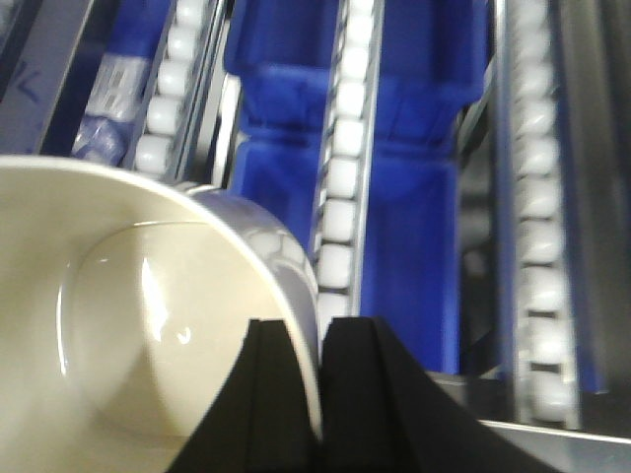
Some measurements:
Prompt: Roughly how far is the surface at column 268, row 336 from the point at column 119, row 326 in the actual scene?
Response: about 9.2 cm

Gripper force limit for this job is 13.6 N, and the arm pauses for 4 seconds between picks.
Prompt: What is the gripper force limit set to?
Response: 13.6 N

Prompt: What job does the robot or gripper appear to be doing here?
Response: It seems to be handling a cream-coloured object near a rack of blue bins.

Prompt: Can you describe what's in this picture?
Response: A large, shiny cream-coloured rounded object and a dark gripper part are close to the camera, with blue bins and rows of white rollers behind them.

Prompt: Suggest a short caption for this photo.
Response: Blue bins between white roller tracks

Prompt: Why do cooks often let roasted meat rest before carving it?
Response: Resting helps the meat hold on to its juices when it is cut.

